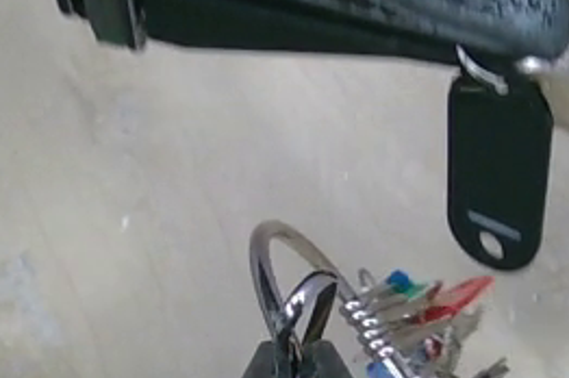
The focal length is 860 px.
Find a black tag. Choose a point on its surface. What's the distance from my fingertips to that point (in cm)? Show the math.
Where the fingertips would meet: pixel (294, 343), depth ≈ 15.0 cm
Black tag: pixel (500, 133), depth ≈ 15.8 cm
Forward = object depth − fingertip depth = 15.8 − 15.0 = 0.8 cm
Right of the fingertips ≈ 3.8 cm
Down from the fingertips ≈ -3.8 cm
Straight-line distance = √(forward² + right² + down²) = √(0.8² + 3.8² + (-3.8)²) = 5.4 cm
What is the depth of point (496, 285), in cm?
37.6
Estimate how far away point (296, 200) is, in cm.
41.9
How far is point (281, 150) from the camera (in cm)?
42.7
